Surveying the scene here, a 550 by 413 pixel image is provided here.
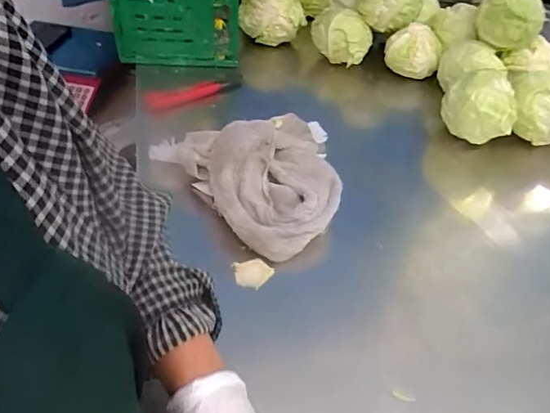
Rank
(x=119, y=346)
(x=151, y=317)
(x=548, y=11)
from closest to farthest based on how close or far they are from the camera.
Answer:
1. (x=119, y=346)
2. (x=151, y=317)
3. (x=548, y=11)

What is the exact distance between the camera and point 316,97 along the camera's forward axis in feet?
3.010

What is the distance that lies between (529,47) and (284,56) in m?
0.472

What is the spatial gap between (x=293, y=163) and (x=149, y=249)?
1.027 feet

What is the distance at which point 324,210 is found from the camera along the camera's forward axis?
0.560 meters

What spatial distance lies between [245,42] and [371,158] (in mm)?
376

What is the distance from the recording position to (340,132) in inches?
33.80

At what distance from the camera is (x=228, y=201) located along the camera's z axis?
0.572 metres

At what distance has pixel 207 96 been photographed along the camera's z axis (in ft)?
2.633

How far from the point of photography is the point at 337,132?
0.857 metres

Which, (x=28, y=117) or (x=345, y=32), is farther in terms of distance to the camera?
(x=345, y=32)

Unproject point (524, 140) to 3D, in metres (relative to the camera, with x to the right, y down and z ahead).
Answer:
(0.422, -0.112, 0.754)

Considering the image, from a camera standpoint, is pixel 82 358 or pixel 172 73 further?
pixel 172 73

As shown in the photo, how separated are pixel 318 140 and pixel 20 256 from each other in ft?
1.916

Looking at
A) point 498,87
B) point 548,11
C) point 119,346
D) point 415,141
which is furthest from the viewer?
point 548,11

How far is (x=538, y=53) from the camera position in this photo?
785 mm

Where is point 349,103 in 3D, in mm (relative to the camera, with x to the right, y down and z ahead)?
(143, -197, 872)

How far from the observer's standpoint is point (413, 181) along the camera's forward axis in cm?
77.8

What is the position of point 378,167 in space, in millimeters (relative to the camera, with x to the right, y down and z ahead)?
(183, -70, 806)

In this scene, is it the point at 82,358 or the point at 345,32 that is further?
the point at 345,32

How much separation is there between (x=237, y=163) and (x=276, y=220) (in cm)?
8.9

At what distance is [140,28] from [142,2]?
0.165ft

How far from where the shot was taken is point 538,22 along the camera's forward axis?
763 mm
